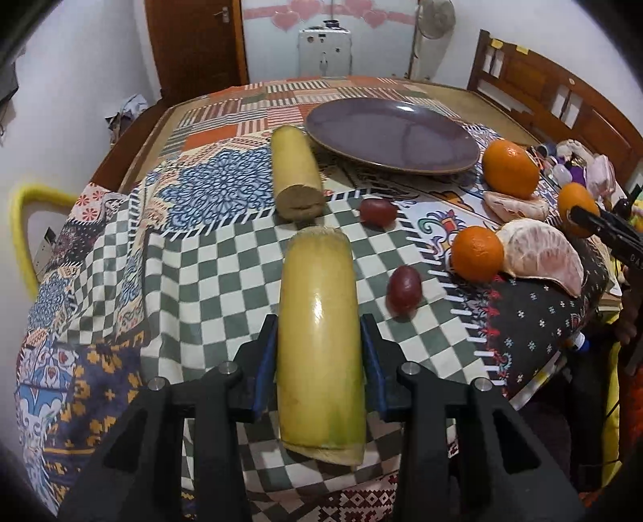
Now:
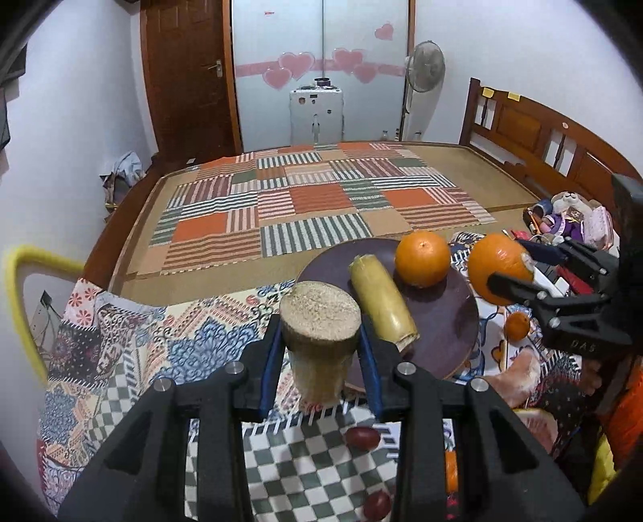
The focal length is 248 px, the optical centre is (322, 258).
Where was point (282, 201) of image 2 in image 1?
[291, 114]
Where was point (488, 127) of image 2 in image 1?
[496, 75]
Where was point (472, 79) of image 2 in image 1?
[482, 31]
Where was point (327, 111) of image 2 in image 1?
[335, 50]
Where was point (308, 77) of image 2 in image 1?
[317, 19]
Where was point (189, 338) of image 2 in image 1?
[203, 163]
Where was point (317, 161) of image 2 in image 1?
[325, 87]
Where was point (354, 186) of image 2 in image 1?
hidden
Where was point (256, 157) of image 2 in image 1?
[264, 85]
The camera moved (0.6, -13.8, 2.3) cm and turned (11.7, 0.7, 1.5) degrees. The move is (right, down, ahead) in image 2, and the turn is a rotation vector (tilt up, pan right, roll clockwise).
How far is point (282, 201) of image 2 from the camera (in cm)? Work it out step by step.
Match in image 1: (291, 114)
Lens distortion: too large to triangulate
Estimated depth ≈ 76.4 cm
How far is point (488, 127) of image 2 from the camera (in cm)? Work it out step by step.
Match in image 1: (496, 75)
Lens distortion: too large to triangulate
Estimated depth ≈ 111.9 cm
